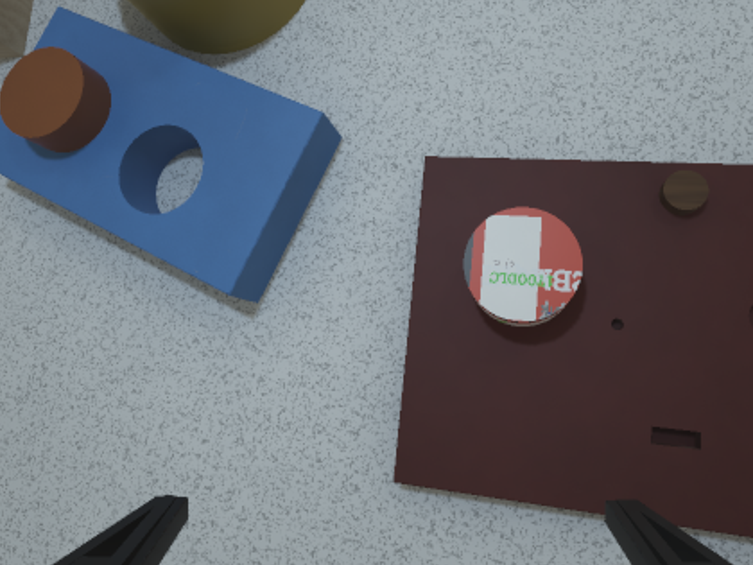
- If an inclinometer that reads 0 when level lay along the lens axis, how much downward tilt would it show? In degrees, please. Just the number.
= 74
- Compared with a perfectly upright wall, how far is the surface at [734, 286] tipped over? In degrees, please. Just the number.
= 90
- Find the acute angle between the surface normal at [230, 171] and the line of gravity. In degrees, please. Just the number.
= 0
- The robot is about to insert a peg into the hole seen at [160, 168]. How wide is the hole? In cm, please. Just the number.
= 4
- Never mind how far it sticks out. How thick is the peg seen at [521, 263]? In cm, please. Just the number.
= 4
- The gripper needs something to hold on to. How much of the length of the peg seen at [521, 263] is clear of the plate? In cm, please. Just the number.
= 2
